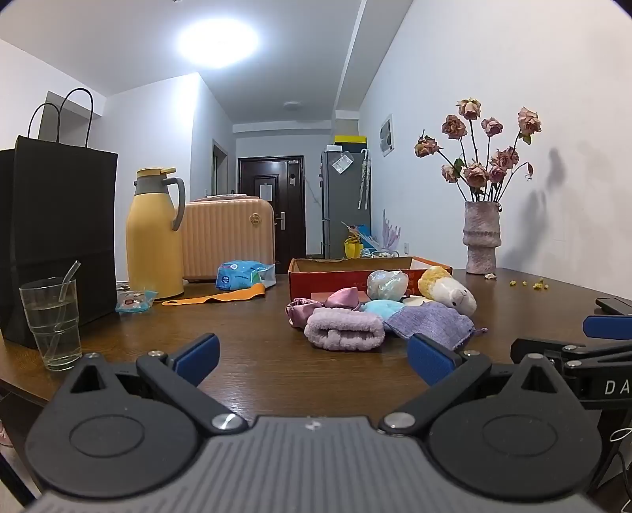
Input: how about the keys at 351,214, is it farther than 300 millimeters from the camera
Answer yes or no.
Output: Not found
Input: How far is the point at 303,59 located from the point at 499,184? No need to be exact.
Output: Approx. 2852 millimeters
